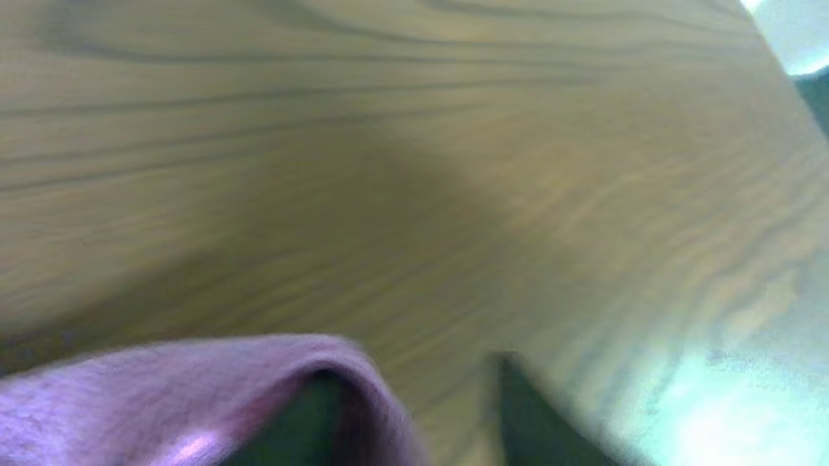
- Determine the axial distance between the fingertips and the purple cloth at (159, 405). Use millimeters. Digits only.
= 24
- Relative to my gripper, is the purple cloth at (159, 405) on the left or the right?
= left
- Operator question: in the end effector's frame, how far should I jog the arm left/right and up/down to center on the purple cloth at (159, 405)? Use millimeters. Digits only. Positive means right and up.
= -79, -34
